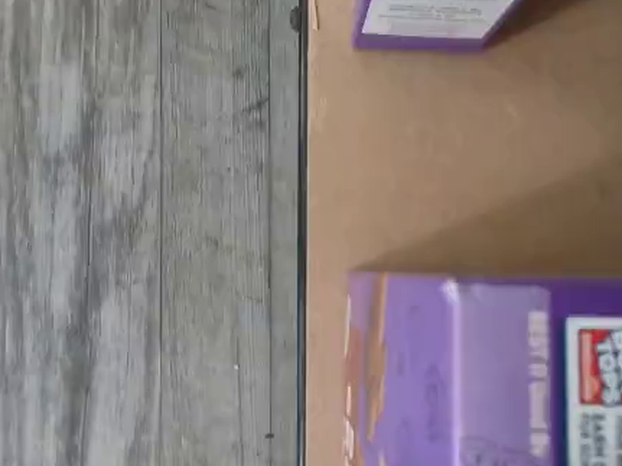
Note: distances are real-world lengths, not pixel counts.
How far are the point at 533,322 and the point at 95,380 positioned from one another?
0.974 feet

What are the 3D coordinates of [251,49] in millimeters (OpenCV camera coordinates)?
(-26, -81, 384)

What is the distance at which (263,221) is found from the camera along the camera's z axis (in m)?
0.38

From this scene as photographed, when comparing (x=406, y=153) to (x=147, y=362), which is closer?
(x=406, y=153)

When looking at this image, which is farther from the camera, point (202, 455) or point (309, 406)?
point (202, 455)

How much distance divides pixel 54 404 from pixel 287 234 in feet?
0.40

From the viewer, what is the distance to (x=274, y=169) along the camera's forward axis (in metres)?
0.38

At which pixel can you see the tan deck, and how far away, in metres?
[520, 185], 0.314 metres

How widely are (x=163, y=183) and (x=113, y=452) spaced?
0.382ft

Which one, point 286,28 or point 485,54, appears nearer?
point 485,54

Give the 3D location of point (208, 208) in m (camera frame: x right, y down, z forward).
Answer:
(-0.045, -0.011, 0.381)

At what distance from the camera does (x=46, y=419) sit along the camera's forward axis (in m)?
0.38

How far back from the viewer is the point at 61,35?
38.2cm

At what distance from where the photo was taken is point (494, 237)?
31.3 cm

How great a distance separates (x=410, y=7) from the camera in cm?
26.3

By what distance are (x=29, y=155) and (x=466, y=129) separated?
7.43 inches

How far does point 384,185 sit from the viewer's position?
1.028ft

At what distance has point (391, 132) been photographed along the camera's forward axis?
0.31 m
